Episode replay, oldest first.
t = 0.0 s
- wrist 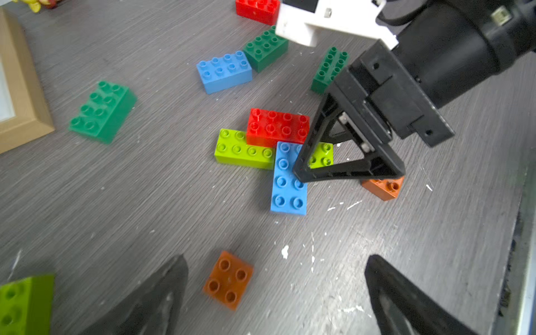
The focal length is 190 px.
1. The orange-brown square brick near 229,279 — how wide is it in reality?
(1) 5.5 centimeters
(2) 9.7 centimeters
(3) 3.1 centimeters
(3)
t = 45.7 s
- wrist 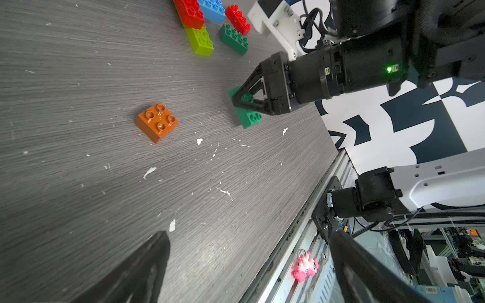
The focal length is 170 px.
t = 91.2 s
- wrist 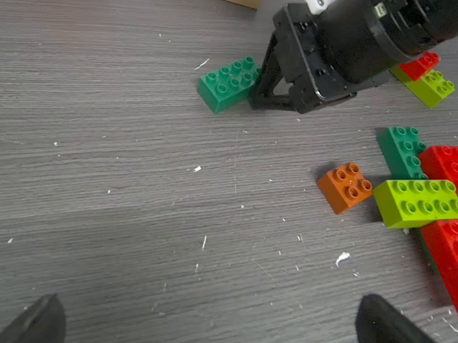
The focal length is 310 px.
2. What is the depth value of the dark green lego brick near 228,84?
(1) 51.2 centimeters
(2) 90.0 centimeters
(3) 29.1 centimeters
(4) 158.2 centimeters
(3)
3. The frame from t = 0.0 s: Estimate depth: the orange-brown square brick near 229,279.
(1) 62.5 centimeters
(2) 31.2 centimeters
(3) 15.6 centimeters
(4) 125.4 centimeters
(3)
